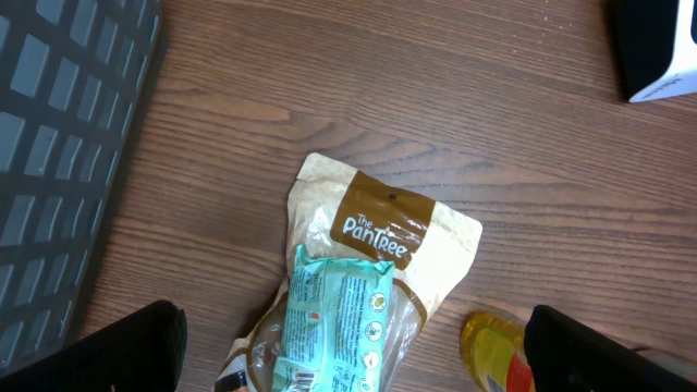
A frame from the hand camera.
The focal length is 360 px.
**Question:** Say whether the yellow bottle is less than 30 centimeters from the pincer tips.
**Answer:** Yes

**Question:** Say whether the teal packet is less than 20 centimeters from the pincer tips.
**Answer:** Yes

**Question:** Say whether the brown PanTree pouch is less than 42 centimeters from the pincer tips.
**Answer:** Yes

